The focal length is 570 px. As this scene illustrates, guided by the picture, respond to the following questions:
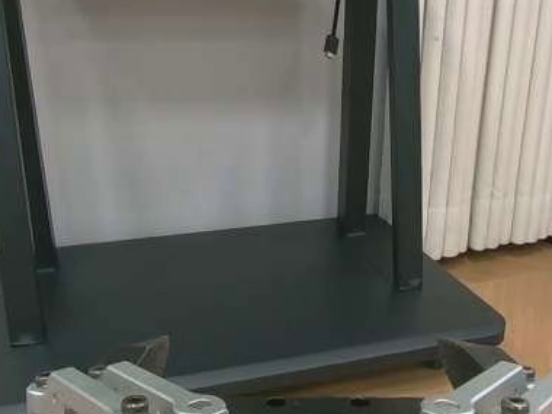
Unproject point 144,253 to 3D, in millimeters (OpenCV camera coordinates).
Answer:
(-219, 78, 952)

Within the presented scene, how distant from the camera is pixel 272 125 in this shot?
41.42 inches

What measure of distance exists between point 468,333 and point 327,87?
53.1 cm

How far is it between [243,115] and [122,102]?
211 mm

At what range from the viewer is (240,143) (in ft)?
3.428

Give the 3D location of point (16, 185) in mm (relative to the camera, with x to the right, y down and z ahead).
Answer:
(-304, -25, 667)

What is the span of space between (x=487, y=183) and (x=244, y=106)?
1.539ft

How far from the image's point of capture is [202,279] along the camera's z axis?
0.867 metres

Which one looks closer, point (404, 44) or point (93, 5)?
point (404, 44)

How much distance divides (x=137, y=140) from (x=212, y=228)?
0.223m

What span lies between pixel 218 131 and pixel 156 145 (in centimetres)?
11.4

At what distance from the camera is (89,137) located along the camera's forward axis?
960mm

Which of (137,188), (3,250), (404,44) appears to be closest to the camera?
(3,250)

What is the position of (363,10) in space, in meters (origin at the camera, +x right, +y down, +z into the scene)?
(0.136, -0.303, 0.883)

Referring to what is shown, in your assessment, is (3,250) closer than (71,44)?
Yes

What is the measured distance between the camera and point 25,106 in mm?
797

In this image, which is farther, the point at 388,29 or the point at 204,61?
the point at 204,61

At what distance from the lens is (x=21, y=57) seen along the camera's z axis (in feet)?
2.555

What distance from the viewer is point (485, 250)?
116.5cm

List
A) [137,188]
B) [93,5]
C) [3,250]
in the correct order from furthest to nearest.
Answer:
[137,188], [93,5], [3,250]

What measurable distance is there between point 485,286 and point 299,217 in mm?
370

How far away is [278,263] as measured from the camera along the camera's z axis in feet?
3.009

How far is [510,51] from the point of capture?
979 mm
